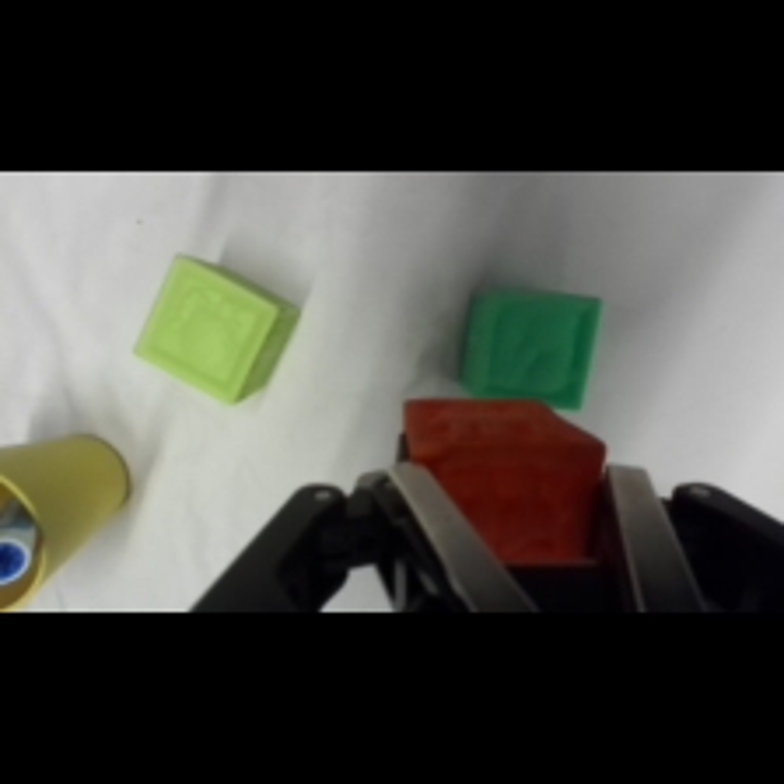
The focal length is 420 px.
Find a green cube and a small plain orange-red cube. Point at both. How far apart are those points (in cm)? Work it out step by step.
Green cube: at (208, 327), depth ~ 20.7 cm
Small plain orange-red cube: at (526, 477), depth ~ 12.0 cm
Offset in the image plane ~ 14.0 cm
Depth offset = 20.7 - 12.0 = 8.7 cm
Distance = sqrt(offset in the image plane**2 + depth offset**2) = sqrt(14.0**2 + 8.7**2) = 16.5 cm
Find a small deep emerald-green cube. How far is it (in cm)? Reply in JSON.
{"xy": [519, 344], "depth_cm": 20.2}
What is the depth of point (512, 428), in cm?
13.2
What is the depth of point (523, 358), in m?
0.203
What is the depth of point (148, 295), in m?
0.252
